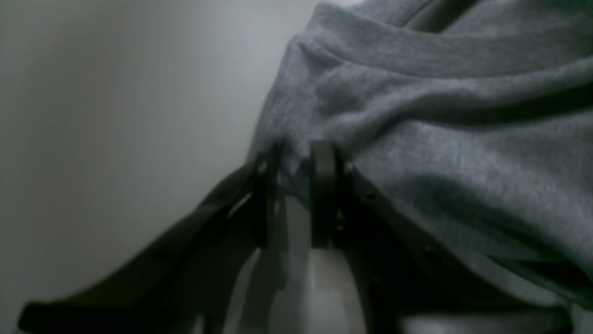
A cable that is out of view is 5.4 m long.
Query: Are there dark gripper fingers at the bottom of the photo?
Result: Yes, there are.
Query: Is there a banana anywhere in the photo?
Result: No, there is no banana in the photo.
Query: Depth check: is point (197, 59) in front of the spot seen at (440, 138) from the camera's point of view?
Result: no
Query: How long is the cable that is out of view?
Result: The cable is 5.4 m long.
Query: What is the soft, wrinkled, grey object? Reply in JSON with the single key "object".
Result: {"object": "cloth"}
